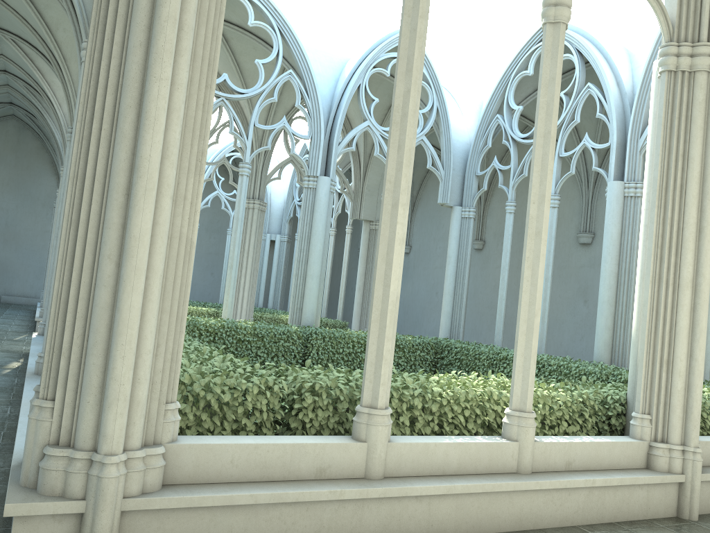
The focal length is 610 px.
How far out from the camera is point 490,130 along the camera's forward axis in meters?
14.3

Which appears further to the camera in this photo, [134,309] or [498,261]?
[498,261]

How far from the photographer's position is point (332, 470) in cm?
387

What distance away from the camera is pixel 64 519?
3.04 metres

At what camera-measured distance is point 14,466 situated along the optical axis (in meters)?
3.45

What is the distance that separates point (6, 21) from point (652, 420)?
1725 centimetres

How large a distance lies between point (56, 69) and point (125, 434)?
47.6 ft

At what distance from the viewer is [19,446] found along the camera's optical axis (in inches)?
152

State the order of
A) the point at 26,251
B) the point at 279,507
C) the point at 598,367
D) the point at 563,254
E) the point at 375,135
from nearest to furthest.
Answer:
the point at 279,507 → the point at 598,367 → the point at 375,135 → the point at 563,254 → the point at 26,251

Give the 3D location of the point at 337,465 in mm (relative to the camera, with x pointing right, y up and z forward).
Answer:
(-112, -1257, 3890)

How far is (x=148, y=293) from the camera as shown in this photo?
3.25 m

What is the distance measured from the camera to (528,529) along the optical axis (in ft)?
14.4

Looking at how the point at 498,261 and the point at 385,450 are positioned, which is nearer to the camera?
the point at 385,450

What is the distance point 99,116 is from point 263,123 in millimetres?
14077

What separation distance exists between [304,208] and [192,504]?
10.0 meters

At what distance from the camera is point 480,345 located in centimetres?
1294

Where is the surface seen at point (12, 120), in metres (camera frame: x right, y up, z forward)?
(-14.31, 6.09, 25.66)

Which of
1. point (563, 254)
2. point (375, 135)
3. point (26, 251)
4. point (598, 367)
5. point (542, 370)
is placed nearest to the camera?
point (598, 367)

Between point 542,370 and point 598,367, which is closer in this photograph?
point 598,367

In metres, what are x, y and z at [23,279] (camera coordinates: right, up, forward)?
(-13.92, -0.54, 25.81)

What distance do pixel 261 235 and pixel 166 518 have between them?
47.1 ft

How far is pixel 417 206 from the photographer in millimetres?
24741

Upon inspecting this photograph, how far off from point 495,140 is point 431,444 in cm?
1677
